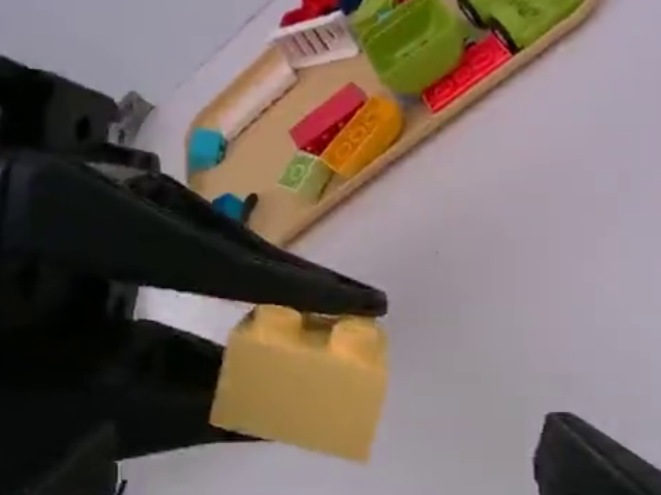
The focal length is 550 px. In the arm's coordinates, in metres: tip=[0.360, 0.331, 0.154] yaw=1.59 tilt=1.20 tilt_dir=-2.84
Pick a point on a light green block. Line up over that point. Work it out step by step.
Light green block: pixel (304, 177)
Where the gripper would land: (371, 463)
Error right in the picture ≈ -0.138 m
Error up in the picture ≈ 0.268 m
Picture right, in the arm's axes = (cos(yaw), sin(yaw)) = (cos(1.59), sin(1.59)) = (-0.019, 1.000)
Picture up, in the arm's axes = (-sin(yaw), cos(yaw)) = (-1.000, -0.019)
Move = error right * picture right + error up * picture up = -0.138 * (-0.019, 1.000) + 0.268 * (-1.000, -0.019) = (-0.265, -0.143) m
Goal = tip + move = (0.360, 0.331) + (-0.265, -0.143) = (0.095, 0.188) m
Length of the move = sqrt((-0.265)^2 + (-0.143)^2) = 0.301 m
Lined up before the move (within 0.02 m)? 0.301 >= 0.02, so no
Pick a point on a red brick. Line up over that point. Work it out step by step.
Red brick: pixel (467, 71)
Where the gripper would land: (371, 463)
Error right in the picture ≈ -0.002 m
Error up in the picture ≈ 0.301 m
Picture right, in the arm's axes = (cos(yaw), sin(yaw)) = (cos(1.59), sin(1.59)) = (-0.019, 1.000)
Picture up, in the arm's axes = (-sin(yaw), cos(yaw)) = (-1.000, -0.019)
Move = error right * picture right + error up * picture up = -0.002 * (-0.019, 1.000) + 0.301 * (-1.000, -0.019) = (-0.301, -0.008) m
Goal = tip + move = (0.360, 0.331) + (-0.301, -0.008) = (0.059, 0.323) m
Length of the move = sqrt((-0.301)^2 + (-0.008)^2) = 0.301 m
Lined up before the move (within 0.02 m)? 0.301 >= 0.02, so no
